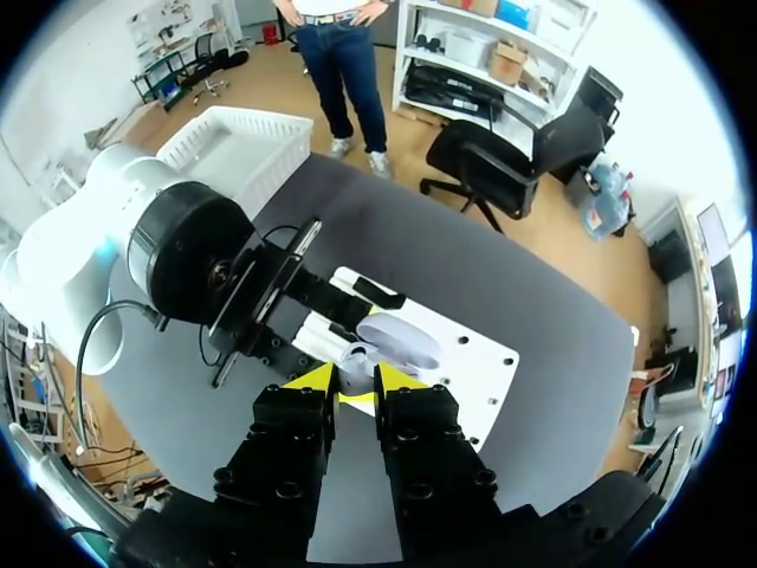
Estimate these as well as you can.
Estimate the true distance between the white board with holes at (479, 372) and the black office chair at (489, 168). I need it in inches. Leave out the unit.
30.3
